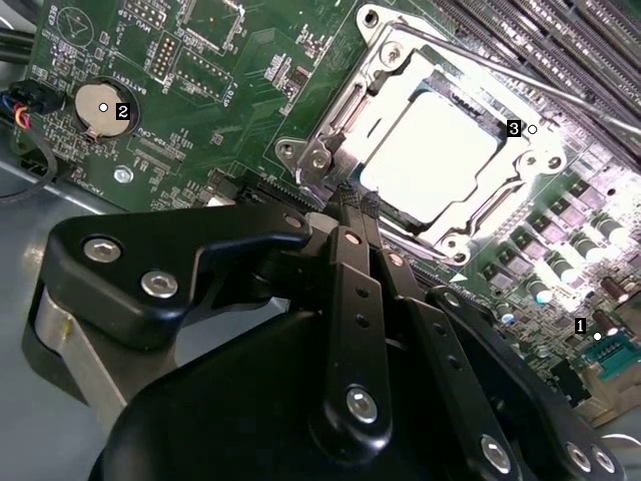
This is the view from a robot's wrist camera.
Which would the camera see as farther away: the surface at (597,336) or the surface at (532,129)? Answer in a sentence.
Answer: The surface at (597,336) is more distant.
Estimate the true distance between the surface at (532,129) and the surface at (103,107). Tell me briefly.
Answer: Roughly 16.3 cm in a straight line.
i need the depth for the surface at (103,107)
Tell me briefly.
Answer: Estimated at 14.6 cm.
